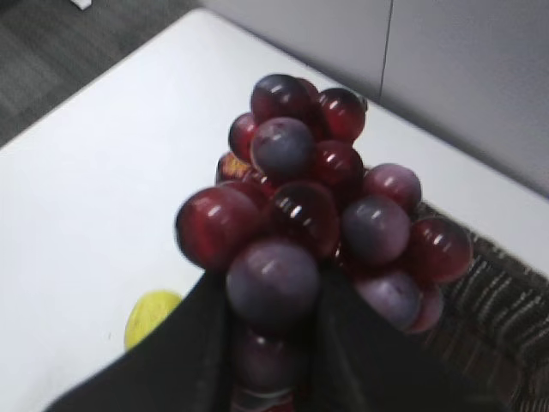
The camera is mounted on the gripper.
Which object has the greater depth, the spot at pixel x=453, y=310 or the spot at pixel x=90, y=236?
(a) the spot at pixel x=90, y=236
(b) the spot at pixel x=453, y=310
a
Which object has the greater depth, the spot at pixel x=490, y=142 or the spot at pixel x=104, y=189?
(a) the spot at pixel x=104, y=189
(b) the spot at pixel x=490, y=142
a
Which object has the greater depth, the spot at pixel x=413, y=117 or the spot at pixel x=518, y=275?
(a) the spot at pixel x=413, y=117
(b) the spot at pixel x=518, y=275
a
